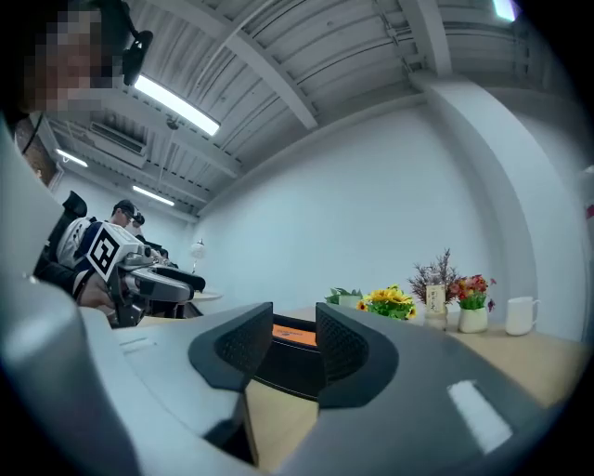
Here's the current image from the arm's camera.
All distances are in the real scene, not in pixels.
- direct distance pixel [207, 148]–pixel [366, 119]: 2.41 m
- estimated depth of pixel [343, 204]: 1.10 m
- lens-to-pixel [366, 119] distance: 1.17 m
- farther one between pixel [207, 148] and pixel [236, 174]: pixel [236, 174]
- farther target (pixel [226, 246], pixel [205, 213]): pixel [205, 213]
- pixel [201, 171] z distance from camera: 2.65 m
